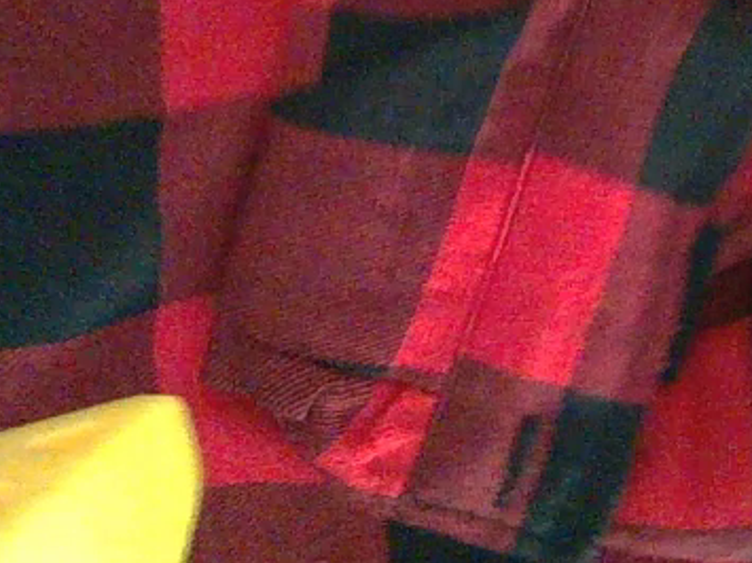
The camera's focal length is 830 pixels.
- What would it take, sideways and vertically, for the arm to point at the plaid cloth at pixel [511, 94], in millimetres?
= 0 right, 15 up
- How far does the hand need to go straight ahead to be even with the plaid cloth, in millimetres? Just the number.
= 66
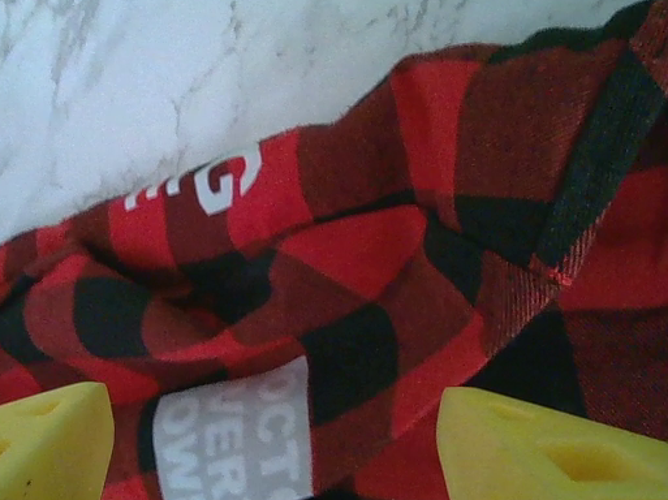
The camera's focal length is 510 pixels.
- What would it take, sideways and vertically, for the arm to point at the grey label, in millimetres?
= 15 left, 77 down
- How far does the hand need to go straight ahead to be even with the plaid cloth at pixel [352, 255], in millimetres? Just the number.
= 83
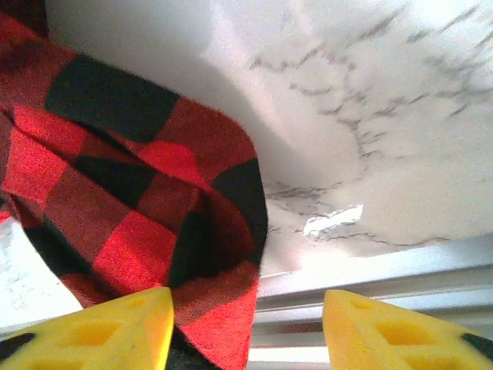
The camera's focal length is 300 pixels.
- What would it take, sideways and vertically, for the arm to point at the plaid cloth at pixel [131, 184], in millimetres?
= 56 left, 12 up
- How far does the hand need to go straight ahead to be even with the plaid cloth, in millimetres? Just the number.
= 62
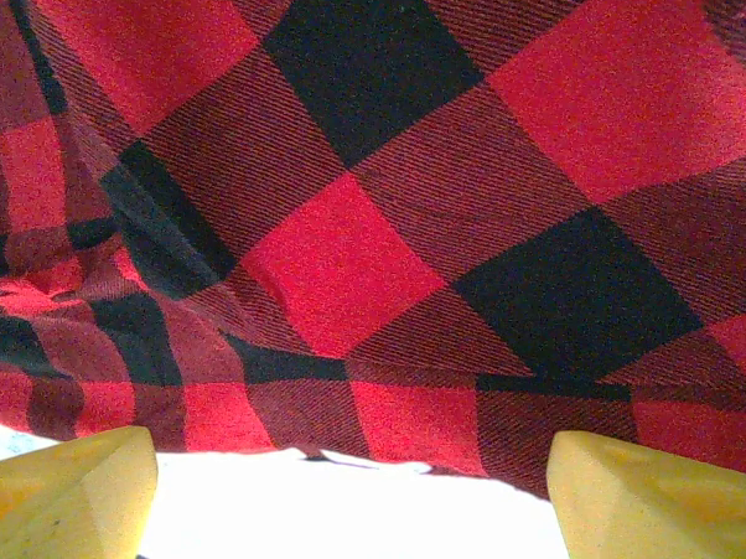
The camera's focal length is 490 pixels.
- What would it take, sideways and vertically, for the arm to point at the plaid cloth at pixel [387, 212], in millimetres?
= 8 right, 34 up
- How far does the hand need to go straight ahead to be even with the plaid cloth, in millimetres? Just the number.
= 45
